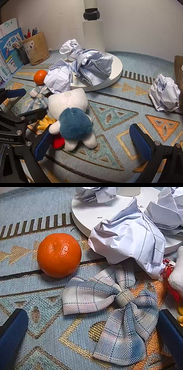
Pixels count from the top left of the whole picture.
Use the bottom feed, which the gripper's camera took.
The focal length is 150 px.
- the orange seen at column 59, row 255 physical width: 5 cm
